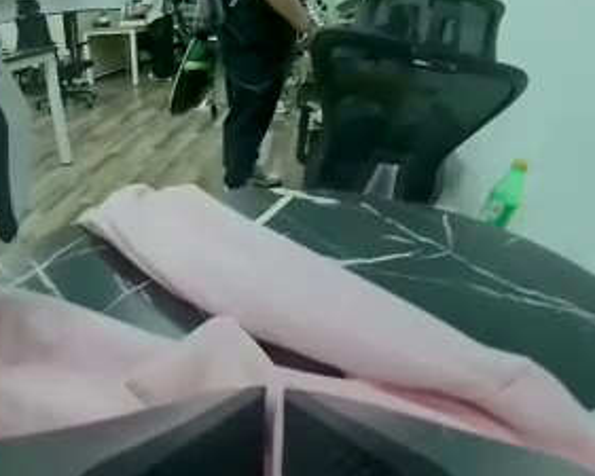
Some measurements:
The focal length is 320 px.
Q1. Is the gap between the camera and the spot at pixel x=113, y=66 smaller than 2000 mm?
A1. No.

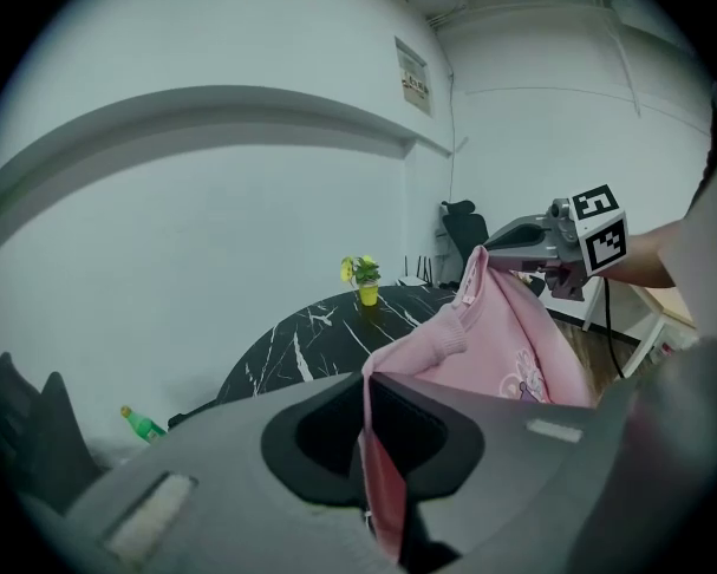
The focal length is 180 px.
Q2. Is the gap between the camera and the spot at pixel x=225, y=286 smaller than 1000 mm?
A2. Yes.

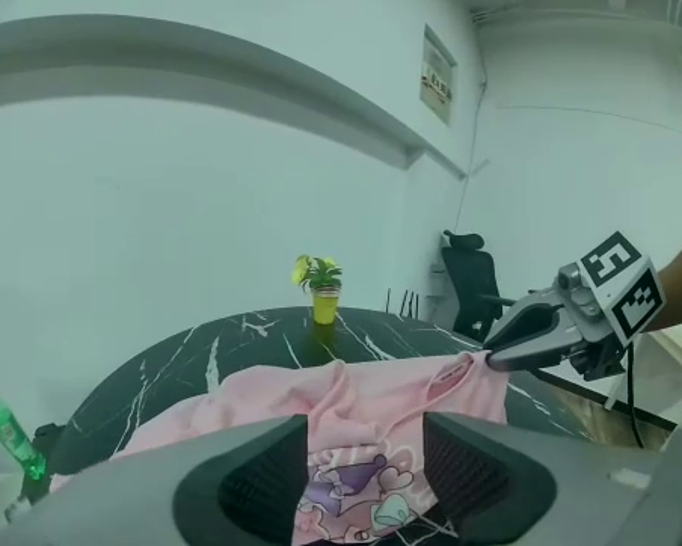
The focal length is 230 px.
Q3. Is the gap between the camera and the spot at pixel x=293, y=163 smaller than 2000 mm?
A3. Yes.

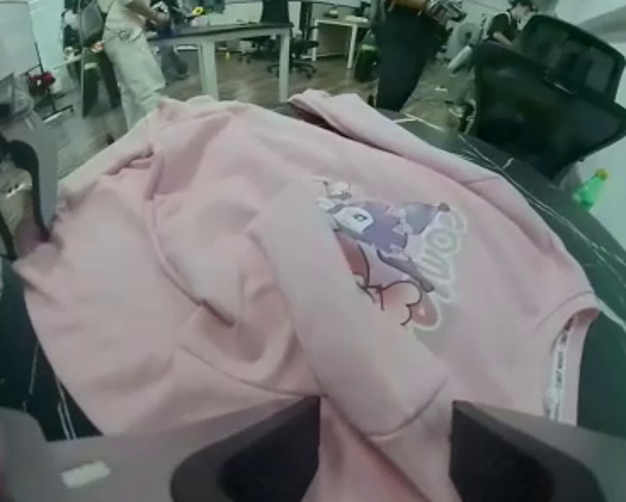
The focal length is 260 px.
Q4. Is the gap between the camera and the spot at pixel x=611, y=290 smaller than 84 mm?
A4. No.

